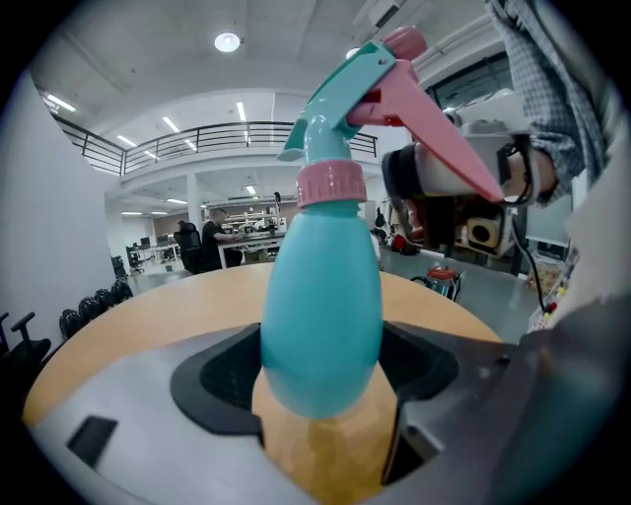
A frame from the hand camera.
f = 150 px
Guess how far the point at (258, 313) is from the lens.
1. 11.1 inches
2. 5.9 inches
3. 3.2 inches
1. 11.1 inches
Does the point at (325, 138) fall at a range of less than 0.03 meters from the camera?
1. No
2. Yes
1. No
